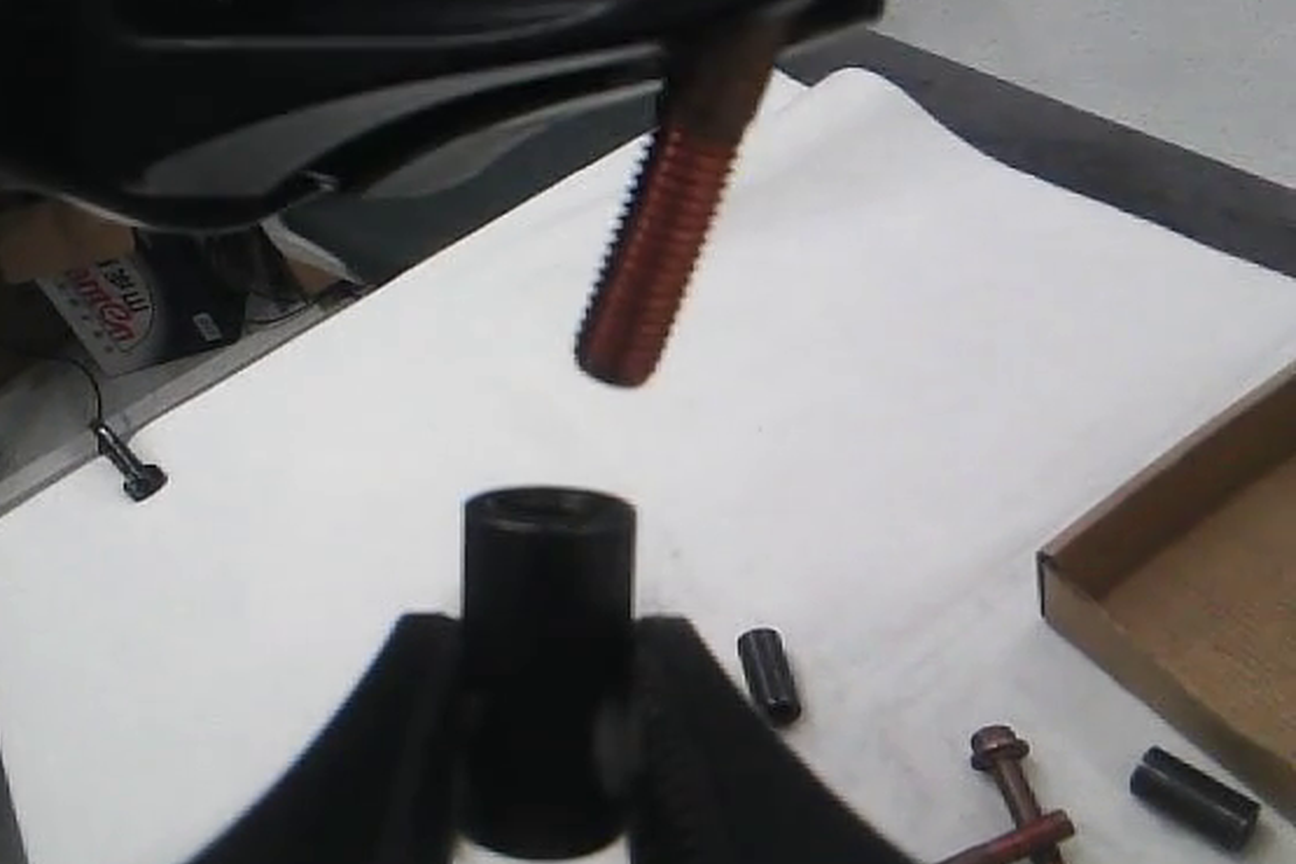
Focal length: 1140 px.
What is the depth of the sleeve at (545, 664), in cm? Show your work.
Actual size ≈ 3.5 cm
Opposite edges: (539, 857), (551, 486)
Size in the image = √((551 - 539)² + (857 - 486)²) = 371 px
Distance from the camera = focal length × actual size / size in the image = 1140 × 3.5 / 371 = 10.8 cm
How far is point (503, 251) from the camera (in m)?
0.720
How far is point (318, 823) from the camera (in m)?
0.078
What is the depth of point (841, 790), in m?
0.411
